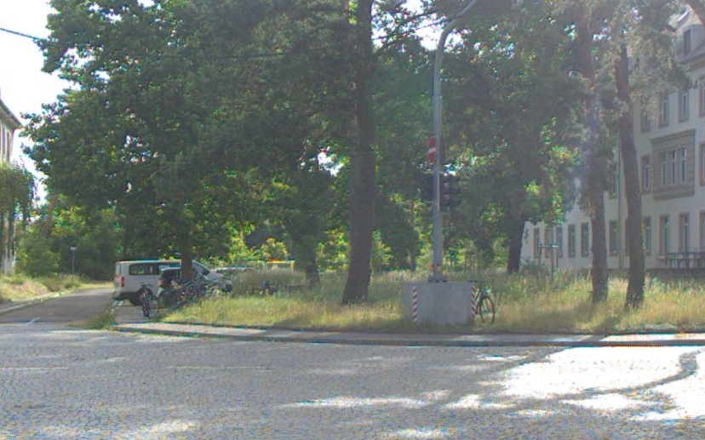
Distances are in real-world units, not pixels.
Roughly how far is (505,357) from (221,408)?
30.1 feet

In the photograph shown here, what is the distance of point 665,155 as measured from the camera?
79661 millimetres

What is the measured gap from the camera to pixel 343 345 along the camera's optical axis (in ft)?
84.8

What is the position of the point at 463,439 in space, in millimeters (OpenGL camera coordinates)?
(994, -1870, -12296)

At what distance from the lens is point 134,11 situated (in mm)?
50155

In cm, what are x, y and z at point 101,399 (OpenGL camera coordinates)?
(-287, -196, -1561)

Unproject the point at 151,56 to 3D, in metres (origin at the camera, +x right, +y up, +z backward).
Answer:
(-7.87, 6.12, -53.86)

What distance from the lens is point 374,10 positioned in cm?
4065

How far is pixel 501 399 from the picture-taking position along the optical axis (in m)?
15.9

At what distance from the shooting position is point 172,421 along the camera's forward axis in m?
13.3

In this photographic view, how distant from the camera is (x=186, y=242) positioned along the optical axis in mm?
50754

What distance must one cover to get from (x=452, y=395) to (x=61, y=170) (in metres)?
36.4

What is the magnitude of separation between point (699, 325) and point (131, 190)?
25.1 m

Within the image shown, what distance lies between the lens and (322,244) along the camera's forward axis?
7150cm

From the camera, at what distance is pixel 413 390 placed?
1715 centimetres
